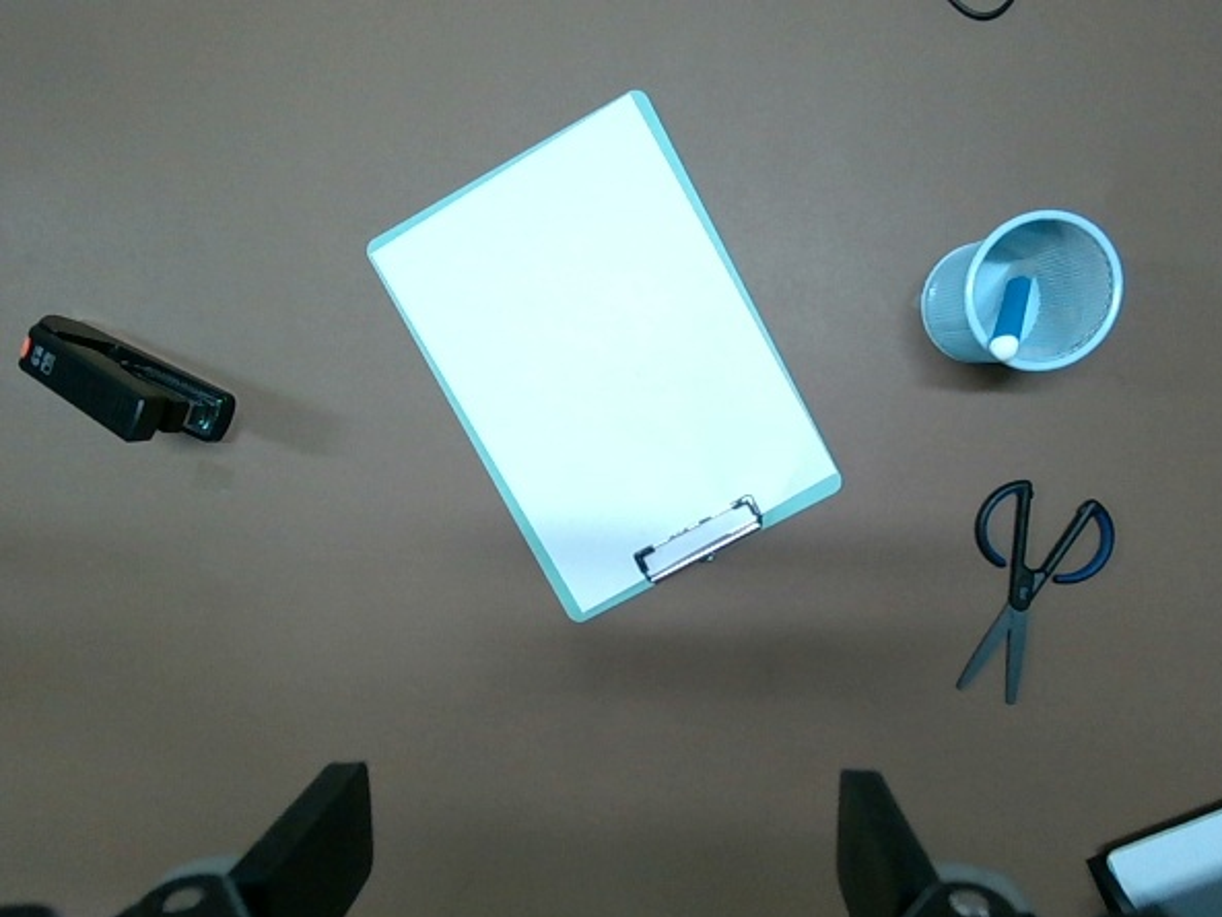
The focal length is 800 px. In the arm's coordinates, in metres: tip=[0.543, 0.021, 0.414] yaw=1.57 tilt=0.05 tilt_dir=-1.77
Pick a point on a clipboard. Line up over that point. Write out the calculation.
Clipboard: at (573, 303)
Spot straight below the gripper: (669, 519)
Offset right in the image ≈ -0.065 m
Offset up in the image ≈ 0.153 m
Image right, in the arm's axes = (cos(yaw), sin(yaw)) = (cos(1.57), sin(1.57)) = (0.001, 1.000)
Image up, in the arm's axes = (-sin(yaw), cos(yaw)) = (-1.000, 0.001)
Move = offset right × image right + offset up × image up = -0.065 × (0.001, 1.000) + 0.153 × (-1.000, 0.001) = (-0.153, -0.065) m
New position = tip + move = (0.543, 0.021) + (-0.153, -0.065) = (0.390, -0.044) m
Length of the move = √((-0.153)² + (-0.065)²) = 0.166 m
Already lined up (within 0.02 m)? 0.166 ≥ 0.02, so no
